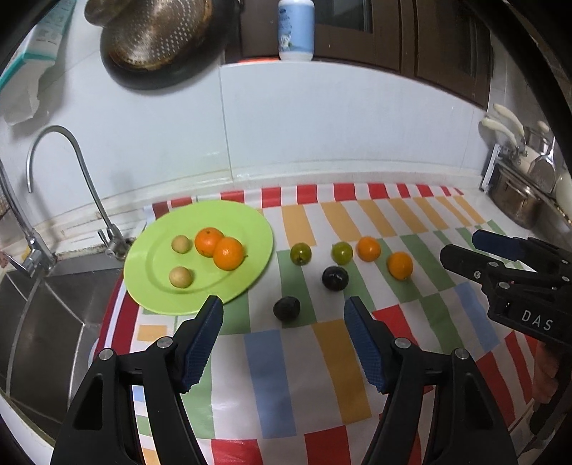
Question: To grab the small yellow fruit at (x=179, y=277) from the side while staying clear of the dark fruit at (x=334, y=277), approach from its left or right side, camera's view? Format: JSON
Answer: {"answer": "left"}

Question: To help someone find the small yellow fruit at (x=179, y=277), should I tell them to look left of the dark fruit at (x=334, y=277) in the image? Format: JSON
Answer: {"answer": "yes"}

